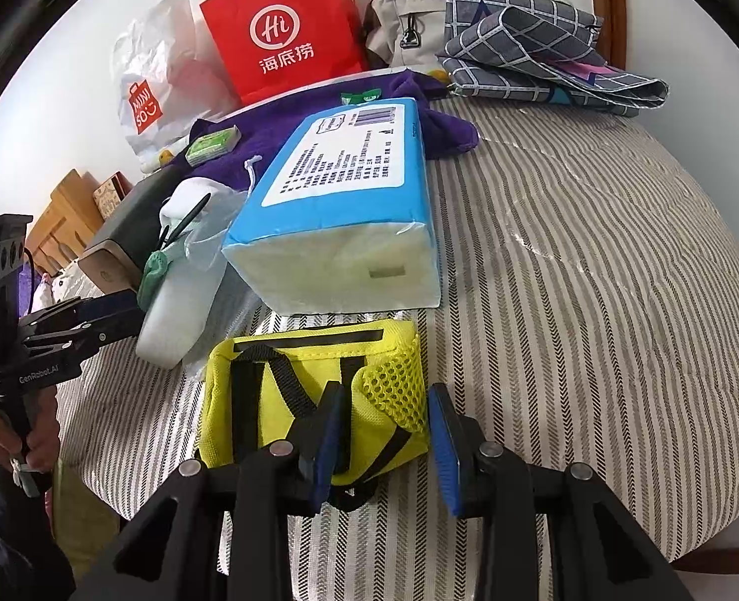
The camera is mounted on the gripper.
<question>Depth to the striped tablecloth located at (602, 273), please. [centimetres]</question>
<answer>13.8</answer>
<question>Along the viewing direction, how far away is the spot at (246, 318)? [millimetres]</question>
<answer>174</answer>
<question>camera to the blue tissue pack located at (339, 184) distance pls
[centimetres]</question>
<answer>12.2</answer>
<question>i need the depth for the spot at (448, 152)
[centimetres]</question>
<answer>22.6</answer>
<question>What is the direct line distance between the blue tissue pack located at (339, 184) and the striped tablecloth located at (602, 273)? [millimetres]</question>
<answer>149</answer>
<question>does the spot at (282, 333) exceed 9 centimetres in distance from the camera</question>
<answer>Yes.</answer>
